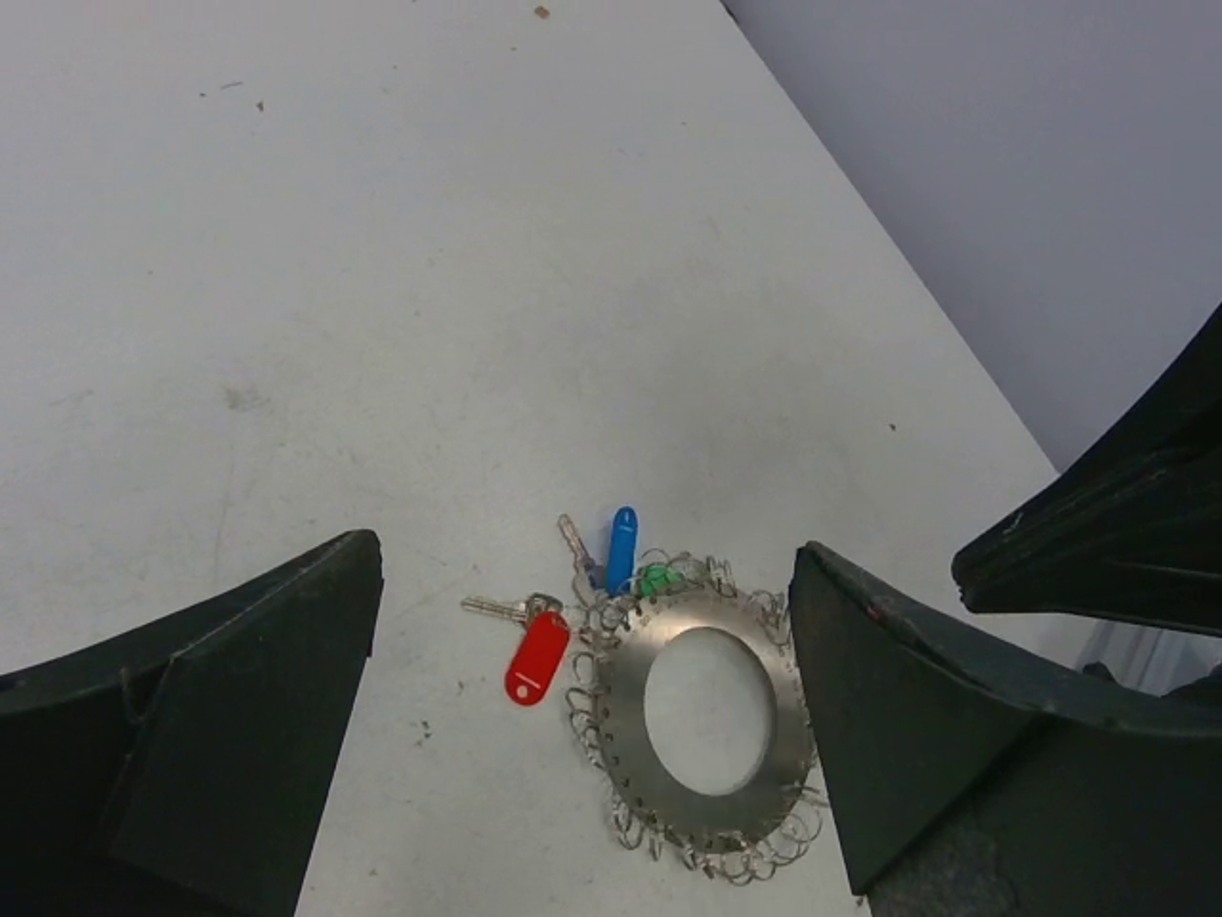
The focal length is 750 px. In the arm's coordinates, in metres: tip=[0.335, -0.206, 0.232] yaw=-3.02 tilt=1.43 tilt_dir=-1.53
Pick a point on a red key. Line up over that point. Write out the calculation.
Red key: at (537, 660)
Going straight down, the gripper lands at: (347, 729)
Offset right in the picture: about 0.083 m
Offset up in the picture: about 0.041 m
Picture right, in the arm's axes = (cos(yaw), sin(yaw)) = (cos(-3.02), sin(-3.02)) = (-0.993, -0.121)
Picture up, in the arm's axes = (-sin(yaw), cos(yaw)) = (0.121, -0.993)
Move = offset right * picture right + offset up * picture up = 0.083 * (-0.993, -0.121) + 0.041 * (0.121, -0.993) = (-0.077, -0.051) m
Target = tip + move = (0.335, -0.206) + (-0.077, -0.051) = (0.258, -0.257) m
Distance to move = sqrt((-0.077)^2 + (-0.051)^2) = 0.092 m
Lined up already (within 0.02 m)? 0.092 >= 0.02, so no
